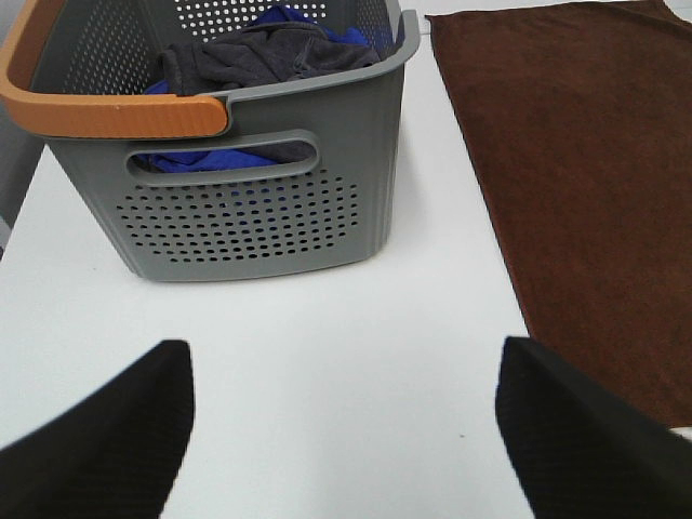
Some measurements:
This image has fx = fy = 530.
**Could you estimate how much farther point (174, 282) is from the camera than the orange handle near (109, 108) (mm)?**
by 153mm

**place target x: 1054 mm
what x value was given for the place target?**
The place target x is 1054 mm.

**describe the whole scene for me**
A grey perforated basket with an orange handle sits on a white surface, holding dark grey and blue fabric. A brown cloth lies flat on the right side. Two black gripper fingers reach in from the bottom corners.

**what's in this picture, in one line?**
A grey basket of dark grey and blue fabric on a white surface beside a flat brown cloth, with black gripper fingers in the foreground.

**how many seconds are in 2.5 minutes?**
2.5 minutes is 150 seconds.

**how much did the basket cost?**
I can't tell the basket's price from a photo.

